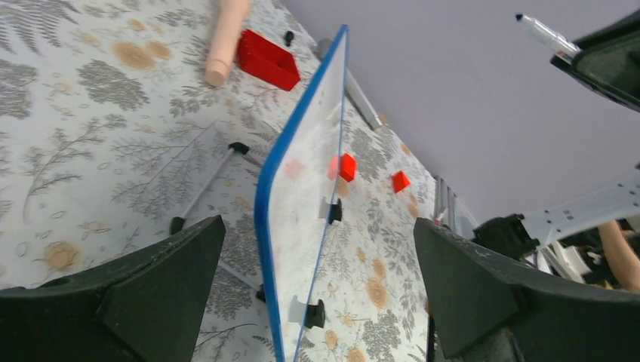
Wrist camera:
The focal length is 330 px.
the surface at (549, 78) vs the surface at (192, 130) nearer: the surface at (192, 130)
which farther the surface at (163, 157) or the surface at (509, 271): the surface at (163, 157)
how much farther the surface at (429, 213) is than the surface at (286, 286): 50.8 centimeters
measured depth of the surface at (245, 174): 38.2 centimeters
